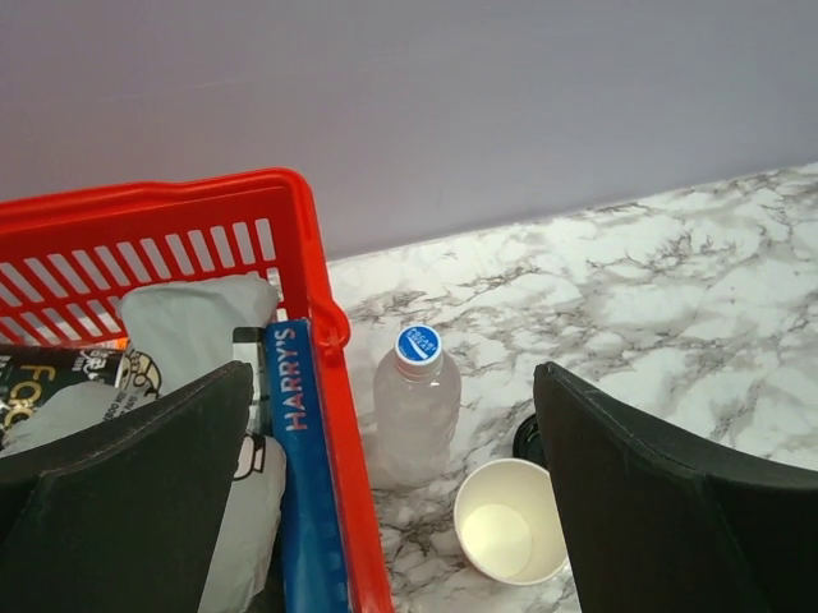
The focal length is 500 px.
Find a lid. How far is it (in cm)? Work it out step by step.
Position in the image: (418, 348)
Edge pixels: (418, 325), (418, 376)
Apparent size = 376 - 325 = 51 px
True size ≈ 3.2 cm
Distance = focal length × true size / apparent size = 500 × 3.2 / 51 = 31.4 cm
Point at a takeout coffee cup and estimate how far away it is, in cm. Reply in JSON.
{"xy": [506, 517], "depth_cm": 44.4}
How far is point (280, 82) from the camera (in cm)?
42.5
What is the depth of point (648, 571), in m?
0.079
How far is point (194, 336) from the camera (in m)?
0.321
